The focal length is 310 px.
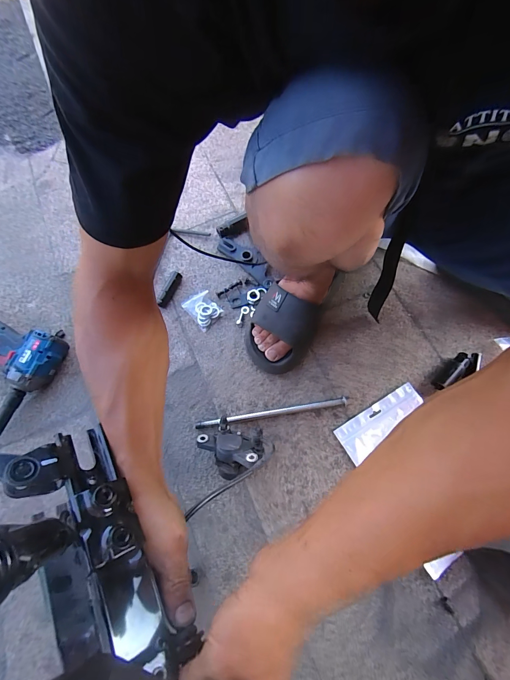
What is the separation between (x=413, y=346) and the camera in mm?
569

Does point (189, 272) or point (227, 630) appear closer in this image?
point (227, 630)

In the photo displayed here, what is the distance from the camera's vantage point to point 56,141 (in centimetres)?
78.0

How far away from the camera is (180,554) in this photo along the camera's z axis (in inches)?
10.34

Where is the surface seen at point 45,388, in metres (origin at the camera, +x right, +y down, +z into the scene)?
(-0.387, 0.090, 0.578)

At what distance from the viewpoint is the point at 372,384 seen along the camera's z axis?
54.9cm

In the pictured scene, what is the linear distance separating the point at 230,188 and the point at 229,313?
305 mm

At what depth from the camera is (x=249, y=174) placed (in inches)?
8.66

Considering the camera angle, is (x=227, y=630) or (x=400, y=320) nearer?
(x=227, y=630)

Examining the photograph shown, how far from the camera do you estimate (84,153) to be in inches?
8.82

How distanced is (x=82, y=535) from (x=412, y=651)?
0.483 meters

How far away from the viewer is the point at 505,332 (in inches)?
21.99

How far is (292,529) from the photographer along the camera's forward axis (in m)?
0.485

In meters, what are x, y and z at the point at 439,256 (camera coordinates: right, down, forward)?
(0.225, -0.101, 0.383)

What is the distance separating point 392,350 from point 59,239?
0.734 meters

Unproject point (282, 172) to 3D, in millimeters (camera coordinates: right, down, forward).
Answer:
(17, -104, 195)

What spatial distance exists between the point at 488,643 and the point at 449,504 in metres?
0.461

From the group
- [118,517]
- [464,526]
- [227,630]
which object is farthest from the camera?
[118,517]

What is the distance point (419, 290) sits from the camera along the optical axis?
604mm

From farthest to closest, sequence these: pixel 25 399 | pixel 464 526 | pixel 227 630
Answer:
pixel 25 399 > pixel 227 630 > pixel 464 526

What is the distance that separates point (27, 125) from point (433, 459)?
1111mm

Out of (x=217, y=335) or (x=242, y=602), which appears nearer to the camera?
(x=242, y=602)

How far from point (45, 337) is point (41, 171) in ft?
1.593
